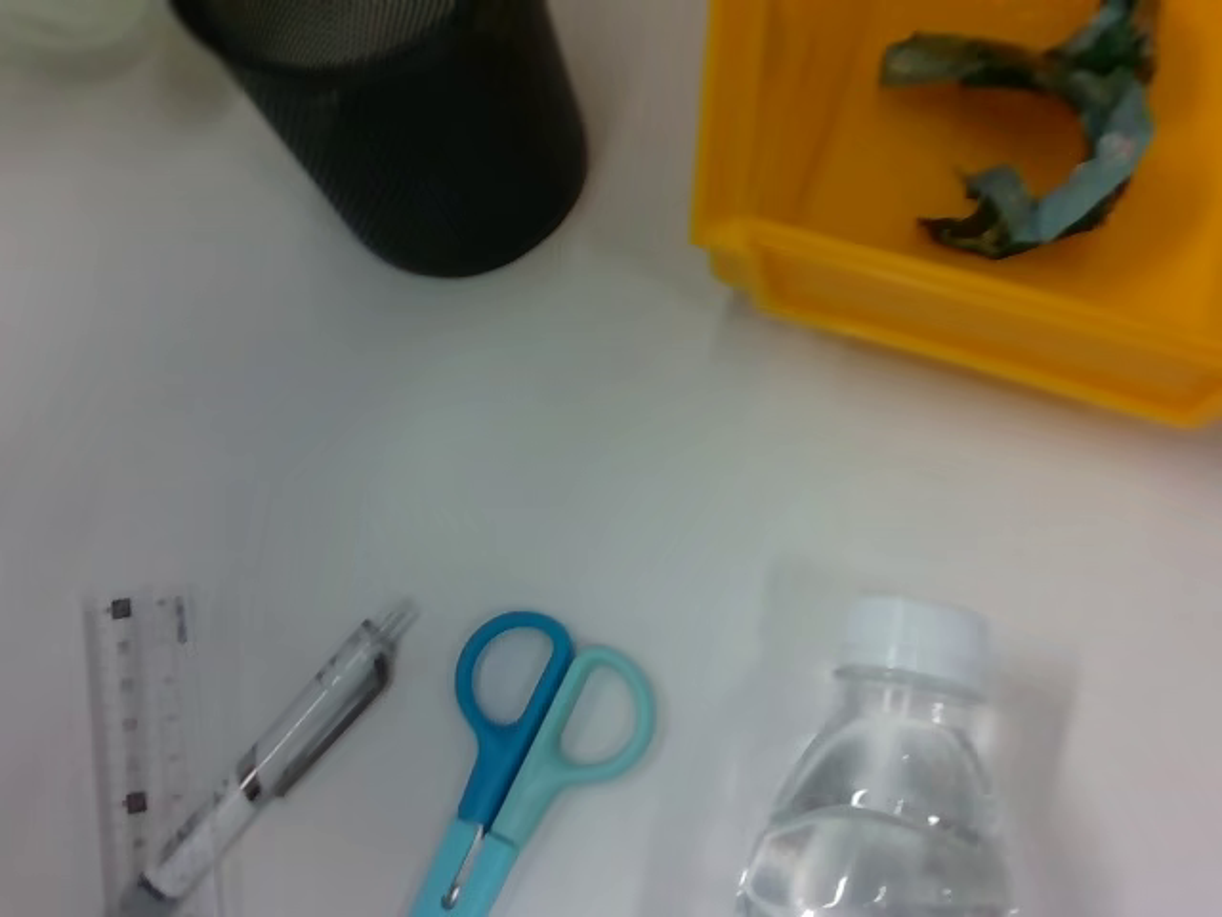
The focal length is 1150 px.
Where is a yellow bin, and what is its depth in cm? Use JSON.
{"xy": [821, 170], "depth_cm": 33.5}
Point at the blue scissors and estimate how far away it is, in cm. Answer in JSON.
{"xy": [524, 768], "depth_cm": 29.8}
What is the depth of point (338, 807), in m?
0.304
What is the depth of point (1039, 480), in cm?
30.5
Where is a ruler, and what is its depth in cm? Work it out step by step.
Location: (142, 644)
Edge pixels: (138, 595), (156, 854)
Size in pixels = sqrt((156 - 138)^2 + (854 - 595)^2) = 260 px
Actual size: about 6.9 cm
Depth = focal length * actual size / size in pixels = 1150 * 6.9 / 260 = 30.5 cm
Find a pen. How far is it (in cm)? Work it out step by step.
Location: (350, 682)
Edge pixels: (252, 749), (293, 786)
Size in pixels = sqrt((293 - 252)^2 + (786 - 749)^2) = 55 px
Actual size: about 1.5 cm
Depth = focal length * actual size / size in pixels = 1150 * 1.5 / 55 = 31.4 cm
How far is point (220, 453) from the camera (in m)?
0.338
